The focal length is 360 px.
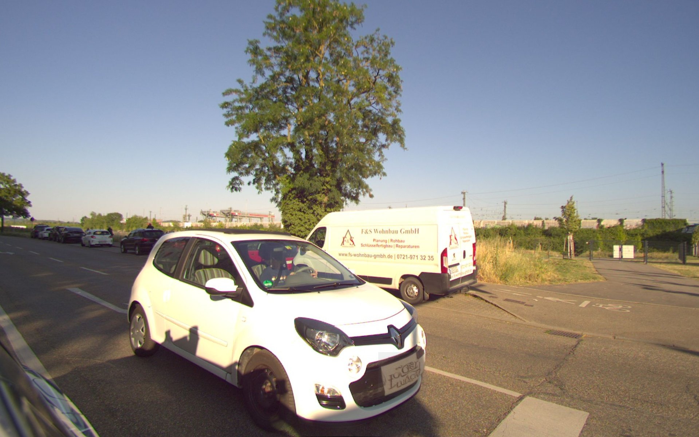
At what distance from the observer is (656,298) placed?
10157 millimetres

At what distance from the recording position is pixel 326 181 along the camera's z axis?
20.9m

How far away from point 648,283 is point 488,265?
672cm

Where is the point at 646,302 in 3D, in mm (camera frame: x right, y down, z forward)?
(8022, 2195, 9636)

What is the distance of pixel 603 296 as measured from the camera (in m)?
10.5

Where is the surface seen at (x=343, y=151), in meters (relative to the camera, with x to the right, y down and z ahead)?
(-0.05, -3.70, 20.99)

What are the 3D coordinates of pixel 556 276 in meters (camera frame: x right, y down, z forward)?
(8.83, 2.40, 15.08)

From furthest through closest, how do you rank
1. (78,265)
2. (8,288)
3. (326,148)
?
(326,148) > (78,265) > (8,288)

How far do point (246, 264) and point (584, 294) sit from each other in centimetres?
1037

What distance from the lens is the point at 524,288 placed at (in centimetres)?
1151

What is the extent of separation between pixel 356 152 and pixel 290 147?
375cm

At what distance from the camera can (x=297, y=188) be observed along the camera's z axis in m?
21.2

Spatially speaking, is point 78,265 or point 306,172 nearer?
point 78,265

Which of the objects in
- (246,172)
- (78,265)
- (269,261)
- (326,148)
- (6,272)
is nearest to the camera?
(269,261)

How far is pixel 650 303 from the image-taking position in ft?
31.7

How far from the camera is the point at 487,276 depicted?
497 inches

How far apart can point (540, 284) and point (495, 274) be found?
5.28ft

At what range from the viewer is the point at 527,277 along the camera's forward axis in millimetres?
13489

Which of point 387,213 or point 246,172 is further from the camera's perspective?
point 246,172

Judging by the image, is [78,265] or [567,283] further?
[78,265]

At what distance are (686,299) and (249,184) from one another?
22.1m

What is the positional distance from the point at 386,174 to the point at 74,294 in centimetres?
1708

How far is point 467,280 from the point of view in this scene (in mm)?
9707
